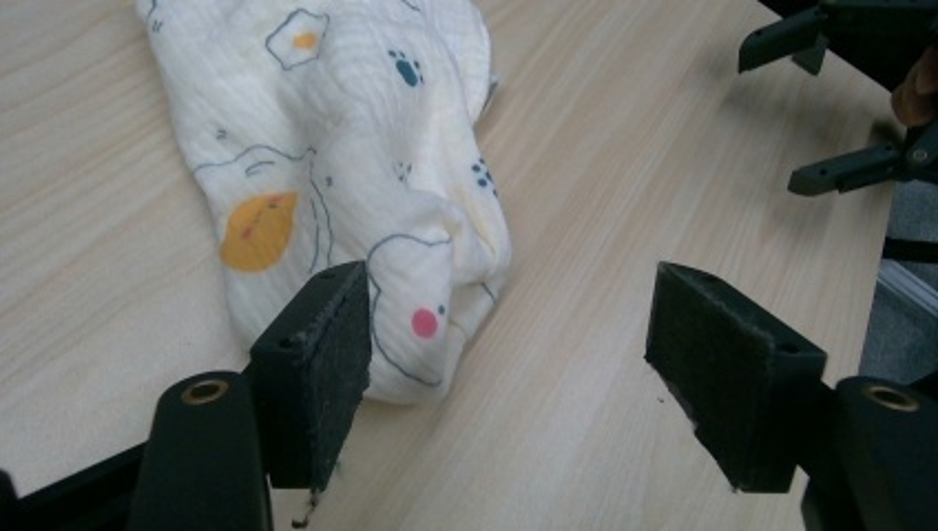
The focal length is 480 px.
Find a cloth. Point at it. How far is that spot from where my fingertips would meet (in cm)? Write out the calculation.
Where the fingertips would meet: at (510, 297), depth ~ 11.4 cm
Cloth: at (344, 142), depth ~ 14.8 cm
Ahead = object depth - fingertip depth = 14.8 - 11.4 = 3.4 cm
Right of the fingertips ~ -4.8 cm
Down from the fingertips ~ -4.5 cm
Distance = sqrt(ahead**2 + right**2 + down**2) = sqrt(3.4**2 + (-4.8)**2 + (-4.5)**2) = 7.4 cm
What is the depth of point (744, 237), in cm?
25.1
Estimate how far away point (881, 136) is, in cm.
32.2
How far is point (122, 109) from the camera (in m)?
0.189
